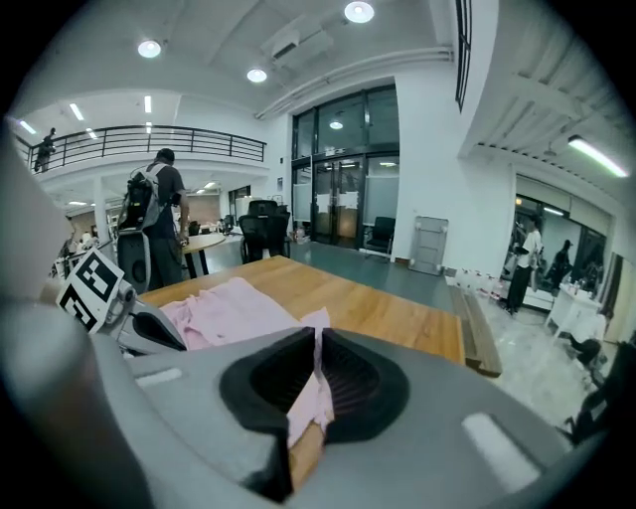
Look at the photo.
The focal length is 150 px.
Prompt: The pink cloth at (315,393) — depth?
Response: Around 19.8 centimeters.

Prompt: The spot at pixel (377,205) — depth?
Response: Around 350.1 centimeters.

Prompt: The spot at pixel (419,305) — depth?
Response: Around 48.0 centimeters.

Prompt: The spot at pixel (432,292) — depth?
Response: Around 201.0 centimeters.

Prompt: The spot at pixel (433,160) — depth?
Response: Around 222.0 centimeters.

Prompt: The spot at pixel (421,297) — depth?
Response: Around 191.0 centimeters.

